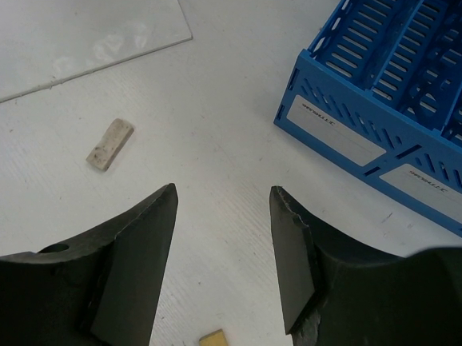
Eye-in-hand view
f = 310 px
On which side of the eraser, right or left as the camera sees it, should a brace go so it doesn't tip when the gripper pulls it sideways?
=> right
If the eraser had to be moved to sit on the centre marker, should it go left or right?
=> right
